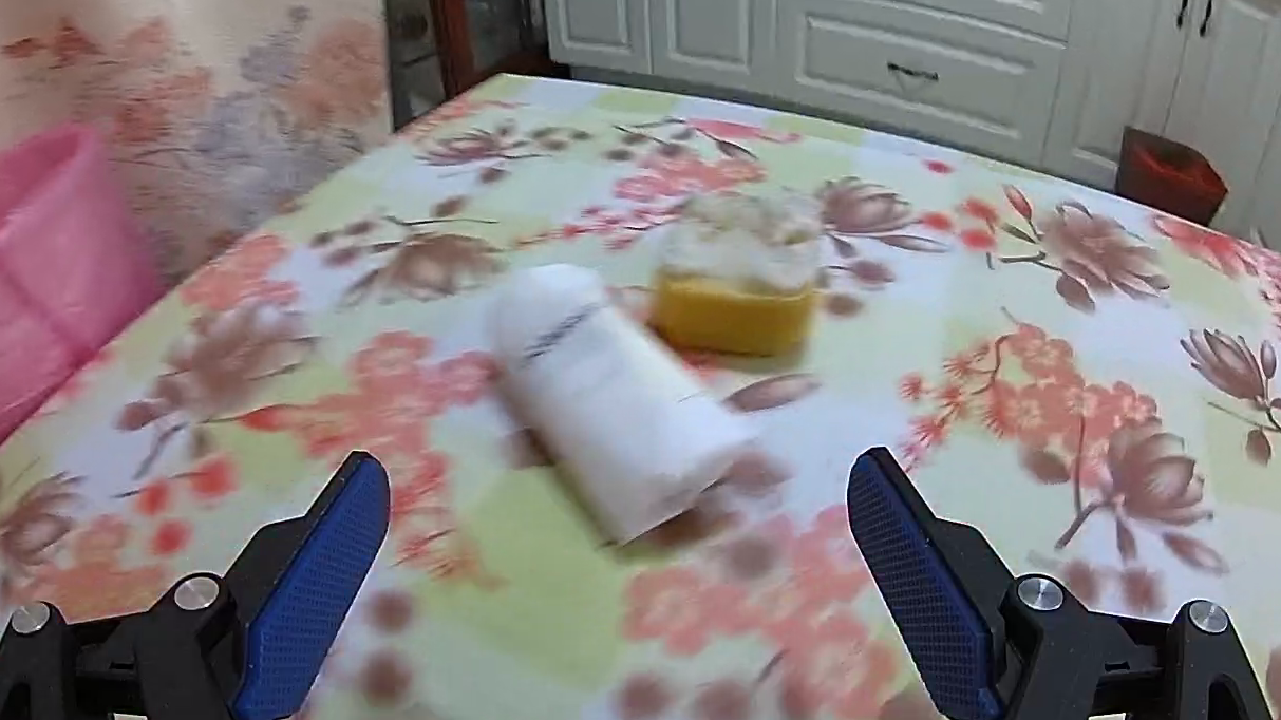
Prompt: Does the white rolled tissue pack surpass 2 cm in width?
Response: yes

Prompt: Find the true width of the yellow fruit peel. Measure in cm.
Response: 5.1 cm

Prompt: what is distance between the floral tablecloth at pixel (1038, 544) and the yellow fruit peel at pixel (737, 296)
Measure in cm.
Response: 12.1 cm

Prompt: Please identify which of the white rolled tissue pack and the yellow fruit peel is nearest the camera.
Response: the white rolled tissue pack

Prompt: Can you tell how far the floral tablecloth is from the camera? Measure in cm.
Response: 14.4 cm

